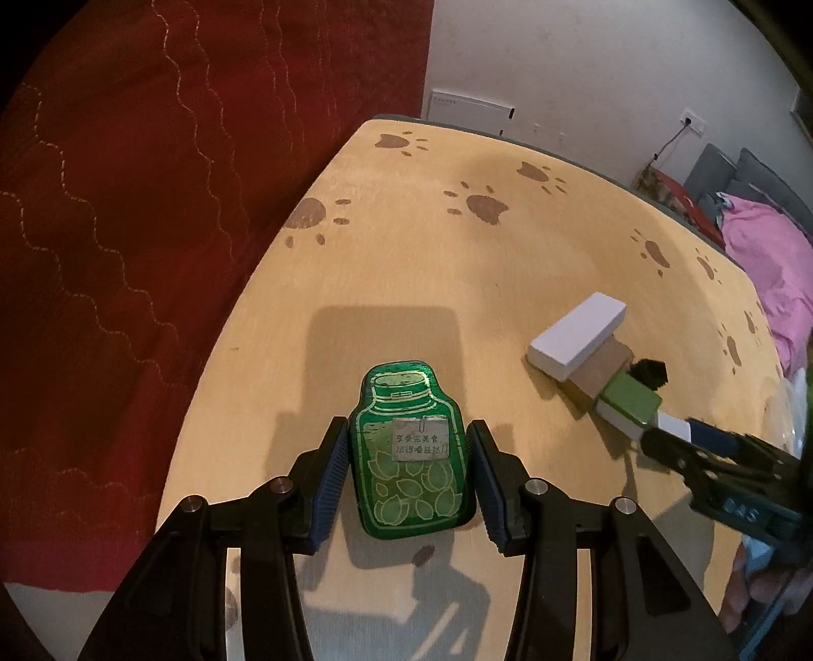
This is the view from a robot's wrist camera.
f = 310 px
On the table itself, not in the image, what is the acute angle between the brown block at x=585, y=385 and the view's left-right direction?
35 degrees

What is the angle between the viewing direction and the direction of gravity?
30 degrees

